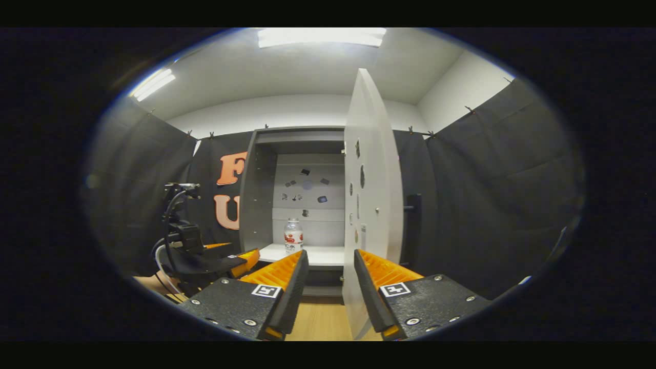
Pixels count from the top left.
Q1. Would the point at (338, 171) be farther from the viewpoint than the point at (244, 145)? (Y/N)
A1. N.

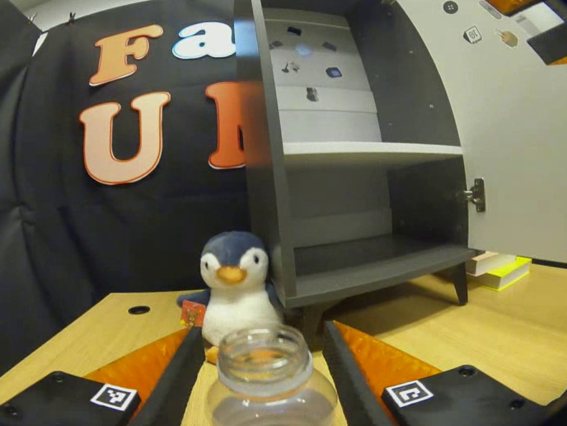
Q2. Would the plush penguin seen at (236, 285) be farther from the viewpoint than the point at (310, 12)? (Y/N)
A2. N.

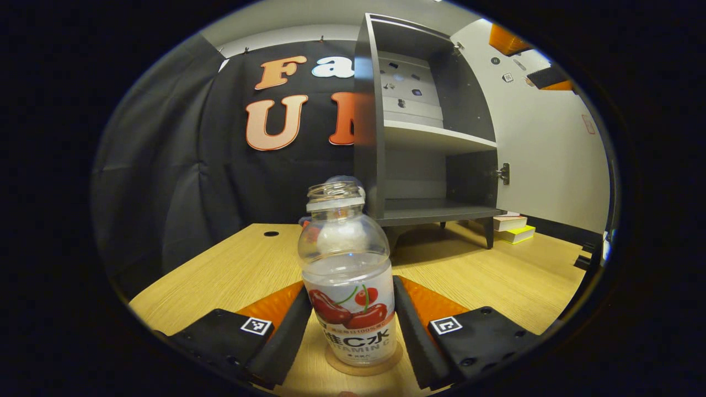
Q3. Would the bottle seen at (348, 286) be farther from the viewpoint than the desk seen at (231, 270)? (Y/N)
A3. N.

